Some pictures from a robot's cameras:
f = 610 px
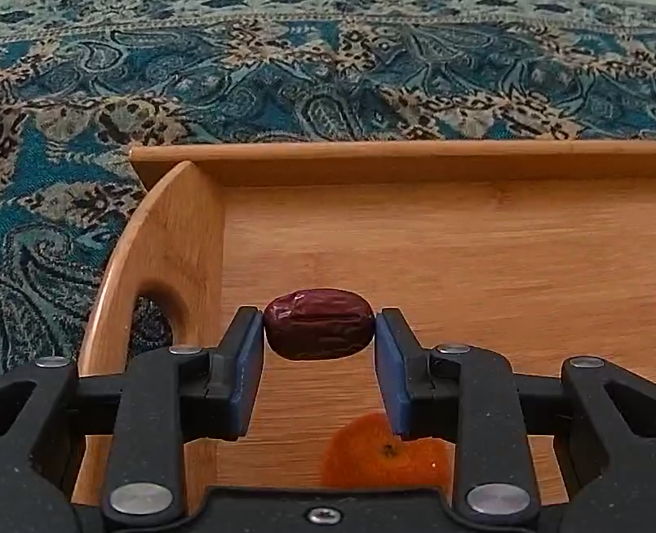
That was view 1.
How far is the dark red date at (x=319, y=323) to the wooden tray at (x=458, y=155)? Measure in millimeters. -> about 149 mm
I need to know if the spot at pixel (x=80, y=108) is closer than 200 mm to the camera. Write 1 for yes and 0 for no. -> 0
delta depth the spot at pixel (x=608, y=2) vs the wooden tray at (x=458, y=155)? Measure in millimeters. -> about 226 mm
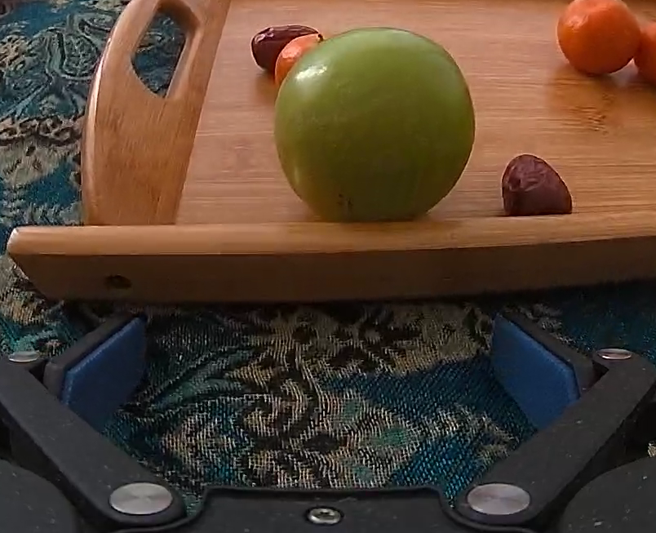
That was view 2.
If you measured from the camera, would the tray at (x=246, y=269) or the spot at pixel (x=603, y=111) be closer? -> the tray at (x=246, y=269)
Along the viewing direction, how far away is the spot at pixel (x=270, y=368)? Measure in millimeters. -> about 161 mm
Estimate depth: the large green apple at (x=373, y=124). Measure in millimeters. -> about 152 mm
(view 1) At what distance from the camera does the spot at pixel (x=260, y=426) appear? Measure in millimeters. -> about 194 mm
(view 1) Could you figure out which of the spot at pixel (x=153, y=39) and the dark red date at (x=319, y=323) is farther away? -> the spot at pixel (x=153, y=39)
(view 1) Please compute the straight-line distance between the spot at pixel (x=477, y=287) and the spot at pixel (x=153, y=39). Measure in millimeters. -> about 290 mm
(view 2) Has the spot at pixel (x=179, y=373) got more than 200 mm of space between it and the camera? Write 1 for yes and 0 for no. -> 0
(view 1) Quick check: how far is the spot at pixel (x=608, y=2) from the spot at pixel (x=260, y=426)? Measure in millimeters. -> about 517 mm
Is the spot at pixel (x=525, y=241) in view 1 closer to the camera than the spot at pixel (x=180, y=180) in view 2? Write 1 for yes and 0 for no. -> 0
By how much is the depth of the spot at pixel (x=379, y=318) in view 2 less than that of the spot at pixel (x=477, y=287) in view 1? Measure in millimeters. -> 65 mm
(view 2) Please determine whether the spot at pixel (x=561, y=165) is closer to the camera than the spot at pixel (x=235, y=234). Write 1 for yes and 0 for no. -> 0
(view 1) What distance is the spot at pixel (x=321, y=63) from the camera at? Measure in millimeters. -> about 363 mm
